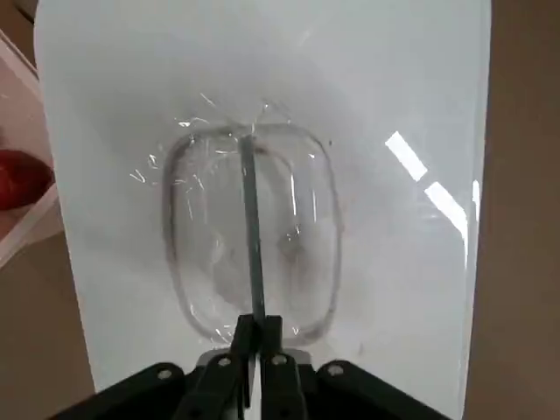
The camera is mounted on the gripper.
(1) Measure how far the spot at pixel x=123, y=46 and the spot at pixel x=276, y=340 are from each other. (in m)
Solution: 0.153 m.
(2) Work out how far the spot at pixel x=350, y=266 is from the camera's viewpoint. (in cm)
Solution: 18.6 cm.
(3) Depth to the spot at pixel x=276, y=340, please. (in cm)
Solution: 12.3 cm.
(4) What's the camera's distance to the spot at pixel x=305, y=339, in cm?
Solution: 18.9 cm.
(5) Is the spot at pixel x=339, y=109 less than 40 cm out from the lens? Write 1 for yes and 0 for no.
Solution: 1
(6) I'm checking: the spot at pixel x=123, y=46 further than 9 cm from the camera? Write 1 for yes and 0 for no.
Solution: 1
